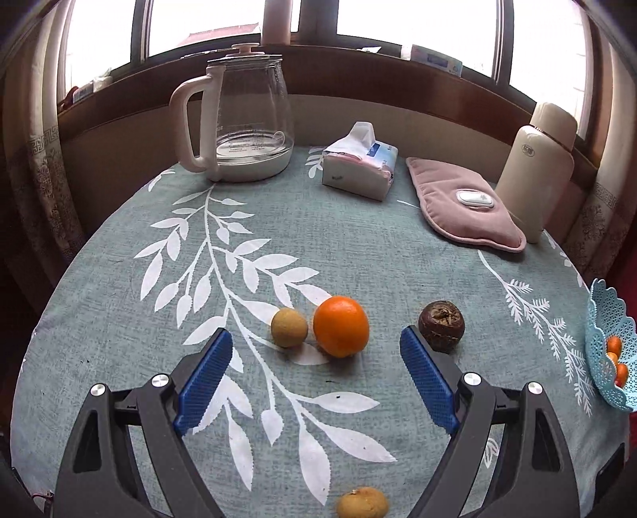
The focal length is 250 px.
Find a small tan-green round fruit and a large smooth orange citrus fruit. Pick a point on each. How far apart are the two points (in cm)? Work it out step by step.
Small tan-green round fruit: pixel (288, 326), depth ≈ 15.5 cm
Large smooth orange citrus fruit: pixel (341, 326), depth ≈ 14.8 cm
Gap across the image ≈ 3.4 cm
Depth gap = 15.5 - 14.8 = 0.7 cm
Total distance = √(gap across the image² + depth gap²) = √(3.4² + 0.7²) = 3.5 cm
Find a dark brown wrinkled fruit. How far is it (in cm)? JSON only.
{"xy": [441, 322], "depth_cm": 16.1}
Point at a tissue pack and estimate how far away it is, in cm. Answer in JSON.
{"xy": [359, 164], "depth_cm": 29.7}
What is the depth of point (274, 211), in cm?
26.8
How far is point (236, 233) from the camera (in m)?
0.239
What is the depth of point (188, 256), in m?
0.210
